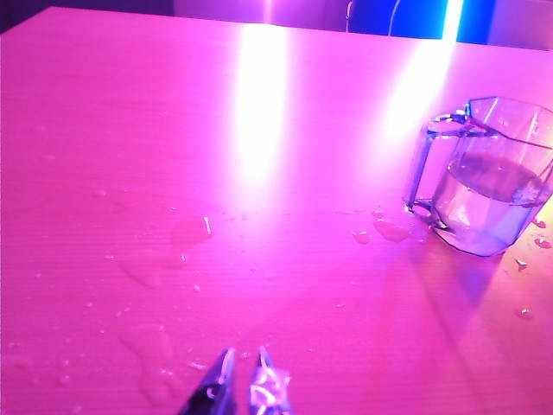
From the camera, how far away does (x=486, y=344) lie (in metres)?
0.247

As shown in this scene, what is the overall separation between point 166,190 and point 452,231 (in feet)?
0.777

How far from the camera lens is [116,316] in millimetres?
237

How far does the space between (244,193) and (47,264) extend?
158mm

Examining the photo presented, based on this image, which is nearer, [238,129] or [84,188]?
[84,188]

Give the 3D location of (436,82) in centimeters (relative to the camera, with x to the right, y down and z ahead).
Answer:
(24.7, -20.4, 63.8)

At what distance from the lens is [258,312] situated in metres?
0.249

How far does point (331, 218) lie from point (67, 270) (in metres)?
0.199

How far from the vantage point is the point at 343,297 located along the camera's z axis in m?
0.265

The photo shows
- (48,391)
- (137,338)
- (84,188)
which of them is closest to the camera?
(48,391)

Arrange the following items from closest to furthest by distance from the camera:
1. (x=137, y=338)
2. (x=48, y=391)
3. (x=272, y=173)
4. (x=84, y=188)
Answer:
(x=48, y=391) < (x=137, y=338) < (x=84, y=188) < (x=272, y=173)

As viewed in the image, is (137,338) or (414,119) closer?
(137,338)

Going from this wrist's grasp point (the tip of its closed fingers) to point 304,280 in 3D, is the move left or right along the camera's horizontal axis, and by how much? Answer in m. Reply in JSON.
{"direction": "right", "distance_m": 0.024}

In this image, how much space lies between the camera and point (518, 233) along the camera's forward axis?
0.293 meters

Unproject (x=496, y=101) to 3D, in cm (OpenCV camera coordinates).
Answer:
(16.1, -8.1, 30.0)

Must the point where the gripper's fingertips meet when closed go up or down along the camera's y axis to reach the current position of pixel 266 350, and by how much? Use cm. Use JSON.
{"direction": "down", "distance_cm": 4.5}

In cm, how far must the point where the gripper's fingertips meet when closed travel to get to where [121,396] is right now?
14.1

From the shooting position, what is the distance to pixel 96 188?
13.04 inches

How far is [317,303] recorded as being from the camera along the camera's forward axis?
259 mm

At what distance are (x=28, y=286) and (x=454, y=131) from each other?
29.6 centimetres

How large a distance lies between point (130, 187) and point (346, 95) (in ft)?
1.114

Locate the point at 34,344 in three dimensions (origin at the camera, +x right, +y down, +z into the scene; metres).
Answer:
(-0.138, 0.075, 0.218)

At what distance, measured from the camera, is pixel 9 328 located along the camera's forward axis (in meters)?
0.224

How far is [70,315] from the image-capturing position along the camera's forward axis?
0.768 feet

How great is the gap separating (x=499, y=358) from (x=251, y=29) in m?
0.725

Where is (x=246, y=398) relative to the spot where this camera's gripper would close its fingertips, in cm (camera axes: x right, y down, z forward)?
(-1.0, 6.1, 11.2)

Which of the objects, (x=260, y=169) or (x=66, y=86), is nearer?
(x=260, y=169)
